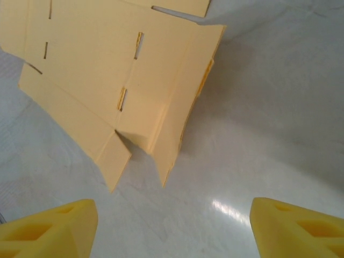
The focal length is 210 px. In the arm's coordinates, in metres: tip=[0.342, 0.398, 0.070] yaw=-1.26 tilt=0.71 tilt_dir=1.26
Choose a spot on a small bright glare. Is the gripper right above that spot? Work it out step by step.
Small bright glare: pixel (228, 211)
Spot straight below the gripper: (219, 178)
Offset right in the picture ≈ 0.005 m
Offset up in the picture ≈ -0.021 m
Picture right, in the arm's axes = (cos(yaw), sin(yaw)) = (cos(-1.26), sin(-1.26)) = (0.306, -0.952)
Picture up, in the arm's axes = (-sin(yaw), cos(yaw)) = (0.952, 0.306)
Move = offset right × picture right + offset up × picture up = 0.005 × (0.306, -0.952) + (-0.021) × (0.952, 0.306) = (-0.018, -0.011) m
New position = tip + move = (0.342, 0.398) + (-0.018, -0.011) = (0.324, 0.387) m
Length of the move = √((-0.018)² + (-0.011)²) = 0.021 m
Lined up (within 0.02 m)? 0.021 ≥ 0.02, so no
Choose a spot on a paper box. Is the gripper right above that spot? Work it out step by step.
Paper box: pixel (97, 64)
Spot straight below the gripper: (219, 178)
Offset right in the picture ≈ -0.118 m
Offset up in the picture ≈ 0.089 m
Picture right, in the arm's axes = (cos(yaw), sin(yaw)) = (cos(-1.26), sin(-1.26)) = (0.306, -0.952)
Picture up, in the arm's axes = (-sin(yaw), cos(yaw)) = (0.952, 0.306)
Move = offset right × picture right + offset up × picture up = -0.118 × (0.306, -0.952) + 0.089 × (0.952, 0.306) = (0.049, 0.140) m
New position = tip + move = (0.342, 0.398) + (0.049, 0.140) = (0.391, 0.538) m
Length of the move = √(0.049² + 0.140²) = 0.148 m
Lined up (within 0.02 m)? 0.148 ≥ 0.02, so no
